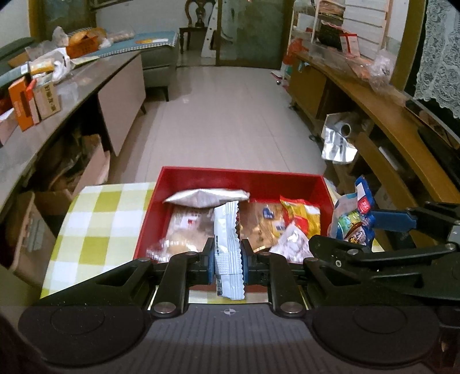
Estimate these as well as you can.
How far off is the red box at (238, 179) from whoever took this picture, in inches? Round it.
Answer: About 15in.
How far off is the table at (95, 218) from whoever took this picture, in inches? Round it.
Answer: About 14in.
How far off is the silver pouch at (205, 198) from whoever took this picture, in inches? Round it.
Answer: About 13in.
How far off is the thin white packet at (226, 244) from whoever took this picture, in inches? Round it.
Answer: About 5in.
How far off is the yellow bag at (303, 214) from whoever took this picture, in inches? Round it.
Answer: About 13in.
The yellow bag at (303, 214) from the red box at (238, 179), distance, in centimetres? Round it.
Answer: About 13cm.
